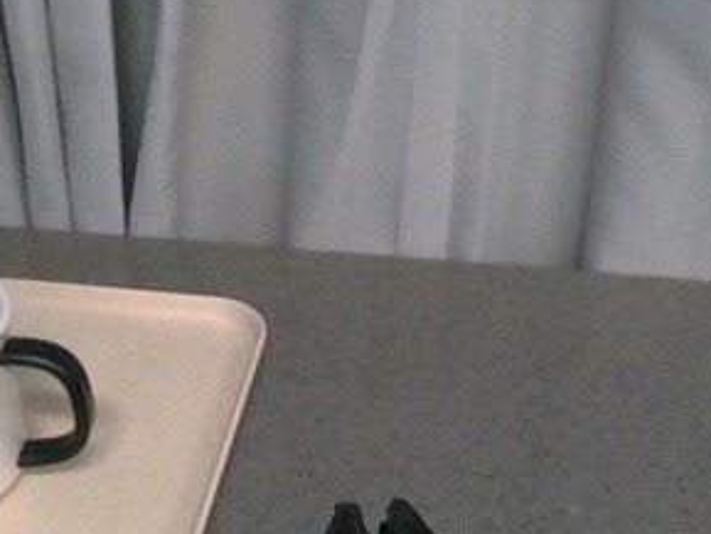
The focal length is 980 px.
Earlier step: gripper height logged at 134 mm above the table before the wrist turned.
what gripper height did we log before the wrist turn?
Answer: The logged gripper height was 134 mm above the table.
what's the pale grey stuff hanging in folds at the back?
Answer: A fabric curtain
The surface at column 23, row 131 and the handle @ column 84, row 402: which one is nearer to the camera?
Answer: The handle @ column 84, row 402.
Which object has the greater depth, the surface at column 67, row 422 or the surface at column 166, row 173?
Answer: The surface at column 166, row 173.
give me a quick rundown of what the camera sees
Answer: A grey speckled surface with a cream, round-cornered tray on the left, and a white mug with a black handle on it, cut off by the left edge of the frame. Pale grey fabric hangs behind the surface. Two dark gripper tips show at the bottom, and the right side of the surface is clear.
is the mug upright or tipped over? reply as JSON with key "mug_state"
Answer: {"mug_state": "upright"}
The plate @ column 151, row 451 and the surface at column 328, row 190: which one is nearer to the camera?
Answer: The plate @ column 151, row 451.
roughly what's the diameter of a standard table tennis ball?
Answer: A standard table tennis ball is 40 mm in diameter.
